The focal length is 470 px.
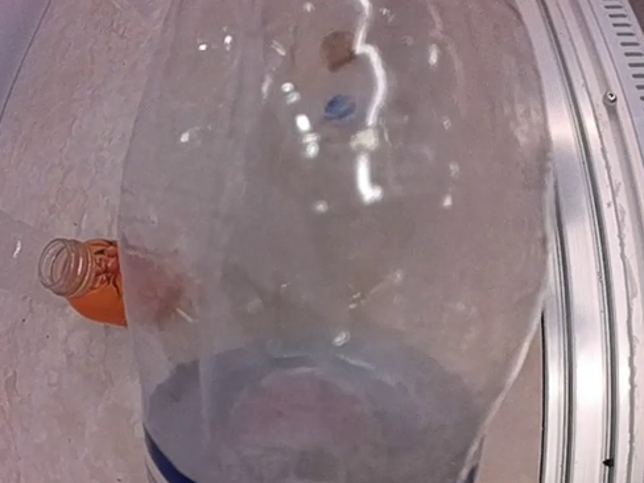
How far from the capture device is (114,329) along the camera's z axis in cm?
38.7

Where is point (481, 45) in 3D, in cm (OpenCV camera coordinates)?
(12.2, -14.8, 31.9)

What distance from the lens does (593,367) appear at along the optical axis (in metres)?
0.252

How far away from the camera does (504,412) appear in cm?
26.4

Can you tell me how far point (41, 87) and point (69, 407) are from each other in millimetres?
471

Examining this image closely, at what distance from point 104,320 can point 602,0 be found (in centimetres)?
48.9

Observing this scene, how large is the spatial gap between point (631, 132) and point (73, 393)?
52.3cm

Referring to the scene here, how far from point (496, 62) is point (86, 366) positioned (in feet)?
1.434

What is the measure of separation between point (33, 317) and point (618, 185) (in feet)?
1.812

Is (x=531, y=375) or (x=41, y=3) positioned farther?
(x=41, y=3)

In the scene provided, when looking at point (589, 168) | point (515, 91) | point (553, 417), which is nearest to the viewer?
point (553, 417)

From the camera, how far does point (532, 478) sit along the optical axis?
244mm

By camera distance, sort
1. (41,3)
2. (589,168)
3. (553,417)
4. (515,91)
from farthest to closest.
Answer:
(41,3), (515,91), (589,168), (553,417)

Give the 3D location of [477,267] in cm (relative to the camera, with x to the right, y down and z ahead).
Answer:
(9.5, 1.5, 27.5)

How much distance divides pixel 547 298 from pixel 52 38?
77.3 cm

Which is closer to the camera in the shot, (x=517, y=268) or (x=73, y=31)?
(x=517, y=268)

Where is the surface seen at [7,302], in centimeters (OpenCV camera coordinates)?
(-36.8, 7.1, 45.7)

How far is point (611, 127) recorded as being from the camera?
291mm

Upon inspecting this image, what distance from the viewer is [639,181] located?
0.899 feet

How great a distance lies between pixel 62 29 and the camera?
2.029 feet

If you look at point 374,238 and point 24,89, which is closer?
point 374,238

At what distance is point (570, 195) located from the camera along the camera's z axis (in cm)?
29.0

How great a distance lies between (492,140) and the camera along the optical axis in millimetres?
300
